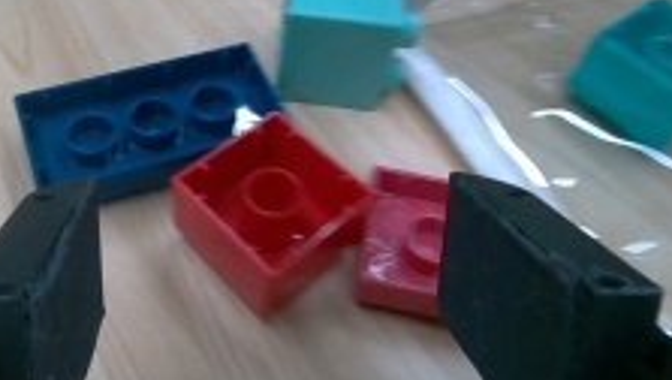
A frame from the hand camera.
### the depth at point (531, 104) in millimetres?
201 mm

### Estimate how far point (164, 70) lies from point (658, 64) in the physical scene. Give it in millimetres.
130 mm

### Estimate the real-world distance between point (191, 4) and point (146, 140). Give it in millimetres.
66 mm

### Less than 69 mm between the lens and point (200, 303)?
no

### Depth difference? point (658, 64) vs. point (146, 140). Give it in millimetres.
32 mm

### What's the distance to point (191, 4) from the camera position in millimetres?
203 mm

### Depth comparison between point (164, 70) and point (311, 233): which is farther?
point (164, 70)

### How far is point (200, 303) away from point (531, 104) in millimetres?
114 mm

